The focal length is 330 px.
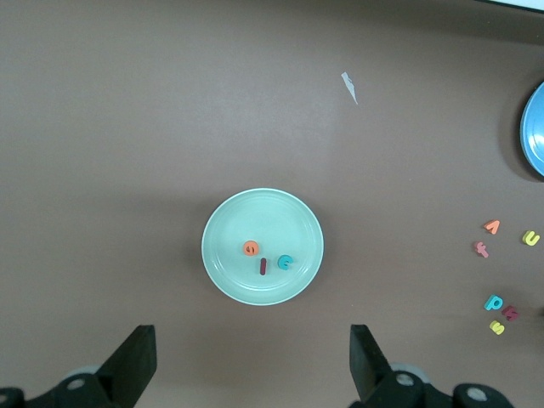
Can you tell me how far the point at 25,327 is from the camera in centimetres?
54.6

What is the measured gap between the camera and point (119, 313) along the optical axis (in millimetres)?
556

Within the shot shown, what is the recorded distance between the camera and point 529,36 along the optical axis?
0.542 metres

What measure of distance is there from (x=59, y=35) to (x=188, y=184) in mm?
284

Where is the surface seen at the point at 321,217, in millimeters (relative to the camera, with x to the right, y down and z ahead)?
(80, 16, 561)

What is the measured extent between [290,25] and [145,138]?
28.5 cm

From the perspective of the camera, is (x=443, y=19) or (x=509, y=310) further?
(x=509, y=310)

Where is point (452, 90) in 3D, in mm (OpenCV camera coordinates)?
(297, -196, 546)

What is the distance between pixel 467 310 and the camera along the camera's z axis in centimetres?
61.5

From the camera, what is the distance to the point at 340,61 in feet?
1.713

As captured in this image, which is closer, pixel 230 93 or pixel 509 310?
pixel 230 93

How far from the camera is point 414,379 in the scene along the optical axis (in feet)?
0.336

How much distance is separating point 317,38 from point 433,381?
660 mm

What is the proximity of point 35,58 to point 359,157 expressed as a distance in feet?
1.699

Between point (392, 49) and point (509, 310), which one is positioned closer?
point (392, 49)

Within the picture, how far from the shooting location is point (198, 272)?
55.7 cm

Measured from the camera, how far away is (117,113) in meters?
0.505
